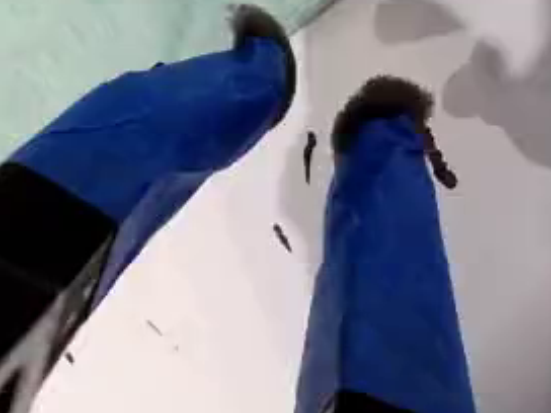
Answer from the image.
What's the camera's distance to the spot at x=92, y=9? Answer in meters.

0.22 meters from the camera.

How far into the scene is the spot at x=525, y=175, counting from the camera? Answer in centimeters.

Close to 18 centimeters.

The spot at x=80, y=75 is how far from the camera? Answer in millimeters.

It's about 230 millimeters away.

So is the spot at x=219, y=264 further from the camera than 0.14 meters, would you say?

yes

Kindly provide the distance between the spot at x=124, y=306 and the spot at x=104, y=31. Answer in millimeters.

Straight line: 65 millimeters.

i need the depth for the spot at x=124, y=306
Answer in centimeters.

24 centimeters from the camera.

